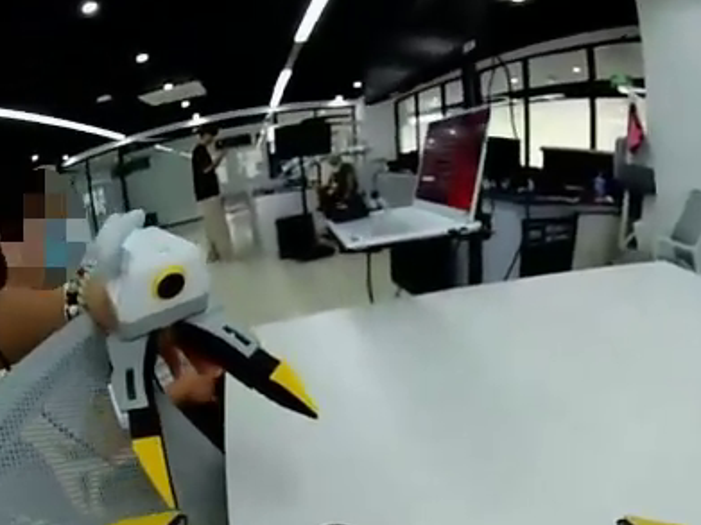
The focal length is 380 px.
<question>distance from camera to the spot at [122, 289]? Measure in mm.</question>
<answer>234</answer>
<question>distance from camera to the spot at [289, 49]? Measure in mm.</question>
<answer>3682</answer>
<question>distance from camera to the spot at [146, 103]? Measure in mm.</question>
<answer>4232</answer>
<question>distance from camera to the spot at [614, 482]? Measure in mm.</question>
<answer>223</answer>
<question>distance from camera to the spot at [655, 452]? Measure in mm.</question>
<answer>241</answer>
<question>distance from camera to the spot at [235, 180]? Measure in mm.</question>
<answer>4639</answer>
